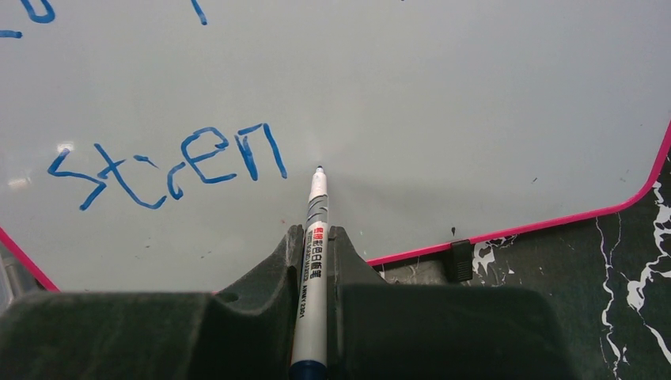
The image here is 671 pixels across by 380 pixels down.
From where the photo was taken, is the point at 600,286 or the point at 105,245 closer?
the point at 105,245

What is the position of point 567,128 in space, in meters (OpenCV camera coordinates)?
(0.140, -0.039, 0.204)

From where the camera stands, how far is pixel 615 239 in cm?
25.9

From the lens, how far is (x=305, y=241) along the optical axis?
122 mm

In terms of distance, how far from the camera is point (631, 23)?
175 millimetres

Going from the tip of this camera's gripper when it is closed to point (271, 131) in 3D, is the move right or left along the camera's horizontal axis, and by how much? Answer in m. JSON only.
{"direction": "left", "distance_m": 0.027}

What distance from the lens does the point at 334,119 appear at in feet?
0.611

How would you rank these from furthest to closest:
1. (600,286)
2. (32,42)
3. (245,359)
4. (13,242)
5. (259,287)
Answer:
1. (600,286)
2. (13,242)
3. (32,42)
4. (259,287)
5. (245,359)

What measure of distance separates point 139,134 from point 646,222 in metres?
0.357

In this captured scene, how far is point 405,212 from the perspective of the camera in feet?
0.735

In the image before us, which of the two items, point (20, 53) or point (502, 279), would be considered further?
point (502, 279)

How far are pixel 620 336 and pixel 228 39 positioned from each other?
1.017 ft

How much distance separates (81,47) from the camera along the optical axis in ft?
0.509

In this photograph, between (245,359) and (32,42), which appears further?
(32,42)

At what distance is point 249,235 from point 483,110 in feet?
0.523

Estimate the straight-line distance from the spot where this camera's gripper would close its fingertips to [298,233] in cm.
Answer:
1.9

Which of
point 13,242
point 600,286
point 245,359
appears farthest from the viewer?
point 600,286

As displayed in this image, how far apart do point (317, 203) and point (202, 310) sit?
12.7 centimetres

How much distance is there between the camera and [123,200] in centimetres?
19.8

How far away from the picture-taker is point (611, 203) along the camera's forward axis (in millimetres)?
239

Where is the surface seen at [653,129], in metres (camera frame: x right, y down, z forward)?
(0.198, -0.040, 0.211)

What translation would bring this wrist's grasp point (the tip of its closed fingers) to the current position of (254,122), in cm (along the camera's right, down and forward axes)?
(-3.6, -5.6, 3.3)

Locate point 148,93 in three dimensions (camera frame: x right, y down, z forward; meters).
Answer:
(-0.093, -0.050, 0.169)

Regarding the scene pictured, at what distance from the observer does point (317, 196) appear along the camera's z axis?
16.8 centimetres

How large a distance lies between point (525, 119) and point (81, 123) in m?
0.242

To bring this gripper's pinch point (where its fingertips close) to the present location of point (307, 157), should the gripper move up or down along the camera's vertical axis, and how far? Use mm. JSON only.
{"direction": "up", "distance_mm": 38}

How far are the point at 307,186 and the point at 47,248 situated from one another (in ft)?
0.541
